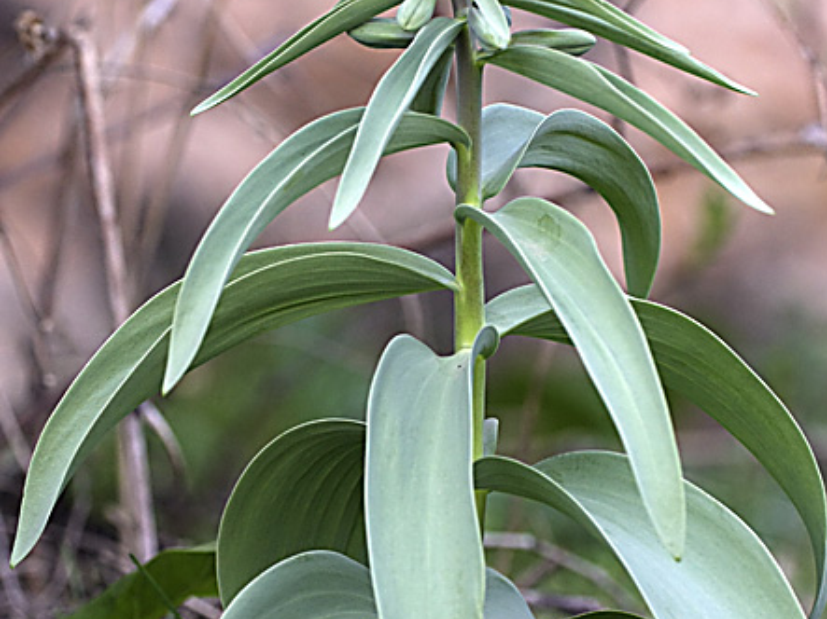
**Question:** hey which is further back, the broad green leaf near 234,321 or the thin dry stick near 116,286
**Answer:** The thin dry stick.

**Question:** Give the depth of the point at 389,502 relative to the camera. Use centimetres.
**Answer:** 44.1 cm or so.

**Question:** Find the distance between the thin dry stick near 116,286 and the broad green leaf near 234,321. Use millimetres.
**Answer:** That's roughly 203 mm.

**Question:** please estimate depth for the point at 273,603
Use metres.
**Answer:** Roughly 0.470 m.

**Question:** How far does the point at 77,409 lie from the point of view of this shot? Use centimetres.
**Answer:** It's roughly 48.1 cm from the lens.

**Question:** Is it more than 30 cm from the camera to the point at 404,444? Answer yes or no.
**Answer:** yes

